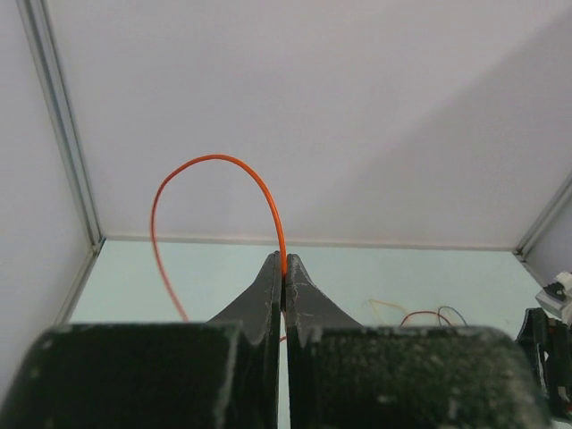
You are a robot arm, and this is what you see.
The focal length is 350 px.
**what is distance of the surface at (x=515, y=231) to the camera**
0.997 m

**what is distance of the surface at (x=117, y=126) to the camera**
0.686 m

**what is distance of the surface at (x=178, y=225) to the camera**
0.846 m

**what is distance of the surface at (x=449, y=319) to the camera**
0.779 m

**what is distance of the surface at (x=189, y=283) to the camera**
0.752 m

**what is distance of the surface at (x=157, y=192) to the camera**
0.756 m

